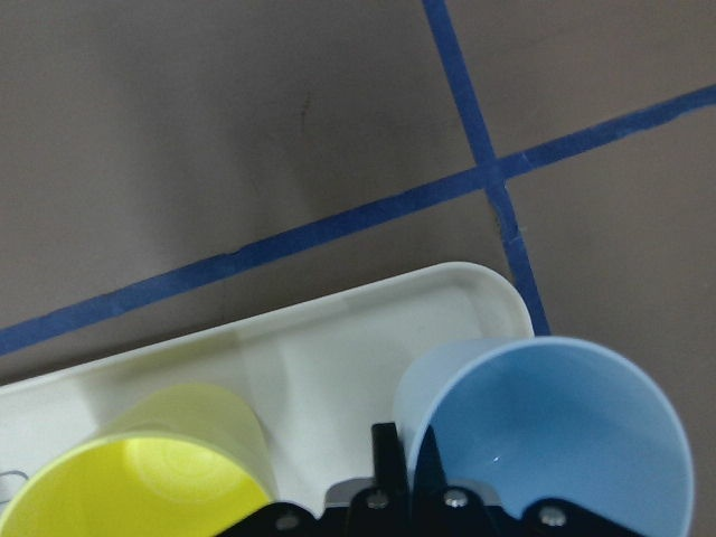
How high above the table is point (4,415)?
0.0 cm
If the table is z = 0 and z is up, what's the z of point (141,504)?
1.7 cm
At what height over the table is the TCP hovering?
7.3 cm
